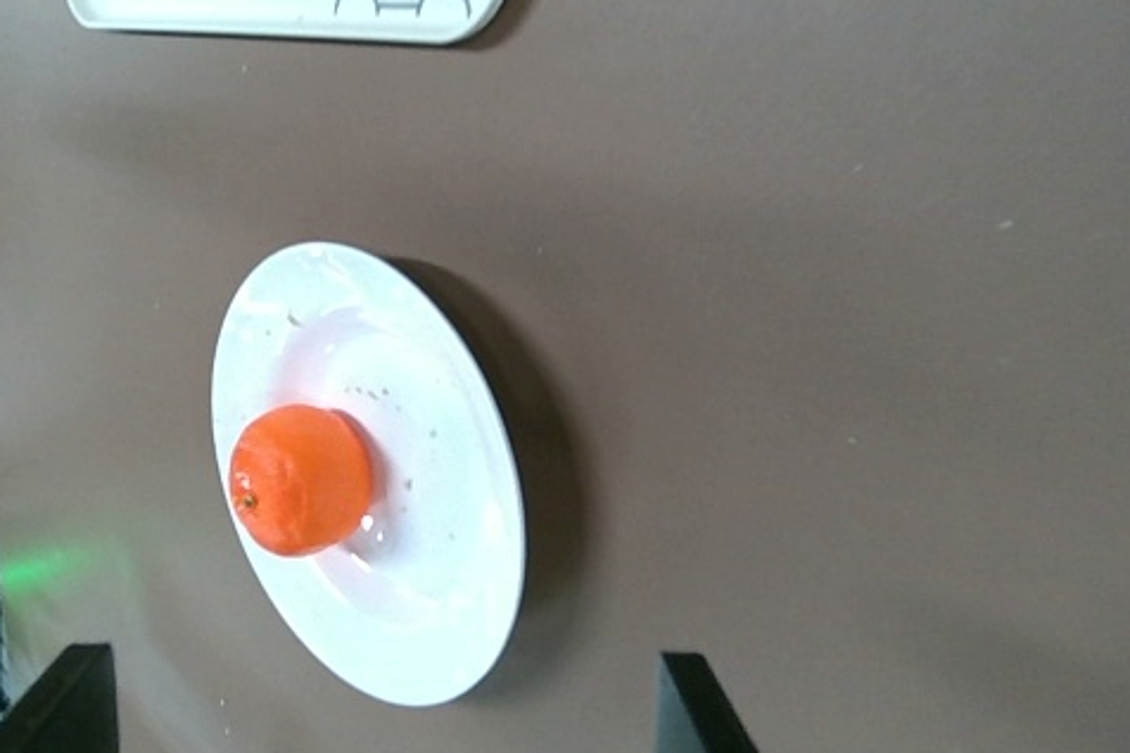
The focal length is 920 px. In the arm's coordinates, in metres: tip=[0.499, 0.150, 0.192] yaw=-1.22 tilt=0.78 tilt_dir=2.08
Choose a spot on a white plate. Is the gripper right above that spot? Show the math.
White plate: at (404, 606)
Where the gripper would land: (832, 414)
Gap right in the image ≈ -0.201 m
Gap up in the image ≈ -0.143 m
Image right, in the arm's axes = (cos(yaw), sin(yaw)) = (cos(-1.22), sin(-1.22)) = (0.344, -0.939)
Image up, in the arm's axes = (-sin(yaw), cos(yaw)) = (0.939, 0.344)
Move = gap right · image right + gap up · image up = -0.201 · (0.344, -0.939) + (-0.143) · (0.939, 0.344) = (-0.203, 0.140) m
Goal = tip + move = (0.499, 0.150) + (-0.203, 0.140) = (0.296, 0.290) m
Length of the move = √((-0.203)² + 0.140²) = 0.247 m
Lined up (within 0.02 m)? 0.247 ≥ 0.02, so no
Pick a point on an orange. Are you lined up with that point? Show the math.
Orange: at (297, 476)
Where the gripper would land: (832, 414)
Gap right in the image ≈ -0.228 m
Gap up in the image ≈ -0.067 m
Image right, in the arm's axes = (cos(yaw), sin(yaw)) = (cos(-1.22), sin(-1.22)) = (0.344, -0.939)
Image up, in the arm's axes = (-sin(yaw), cos(yaw)) = (0.939, 0.344)
Move = gap right · image right + gap up · image up = -0.228 · (0.344, -0.939) + (-0.067) · (0.939, 0.344) = (-0.141, 0.191) m
Goal = tip + move = (0.499, 0.150) + (-0.141, 0.191) = (0.358, 0.341) m
Length of the move = √((-0.141)² + 0.191²) = 0.237 m
Lined up (within 0.02 m)? 0.237 ≥ 0.02, so no
